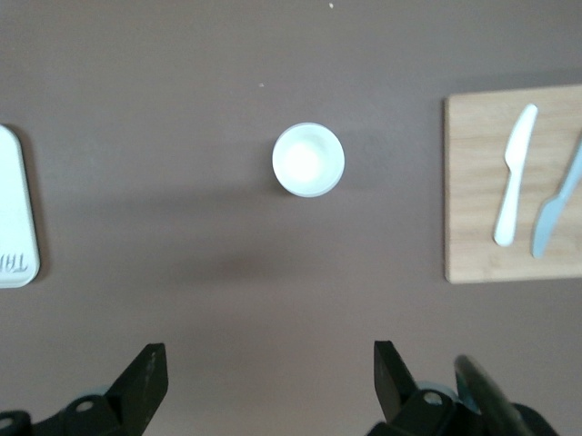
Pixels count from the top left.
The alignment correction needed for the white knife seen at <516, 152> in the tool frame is 29 centimeters right and 11 centimeters up.
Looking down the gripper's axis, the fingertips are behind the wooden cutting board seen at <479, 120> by 28 centimeters.
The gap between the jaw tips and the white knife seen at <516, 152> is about 42 centimeters.
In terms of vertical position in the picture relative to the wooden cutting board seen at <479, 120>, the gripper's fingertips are further down.
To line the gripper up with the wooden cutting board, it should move 24 centimeters right and 15 centimeters up.
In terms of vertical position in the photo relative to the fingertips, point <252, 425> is further down.
